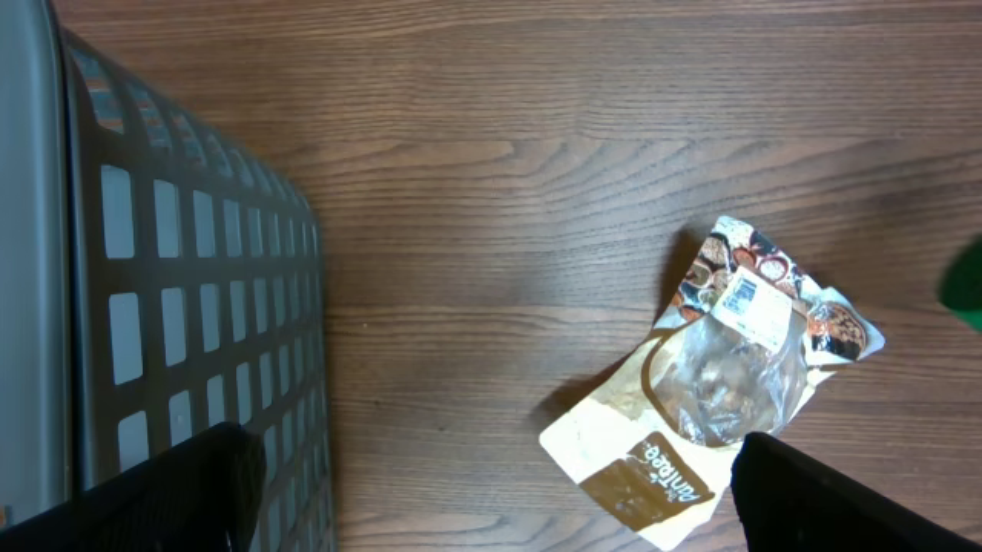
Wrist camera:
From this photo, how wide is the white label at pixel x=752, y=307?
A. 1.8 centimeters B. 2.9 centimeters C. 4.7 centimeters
C.
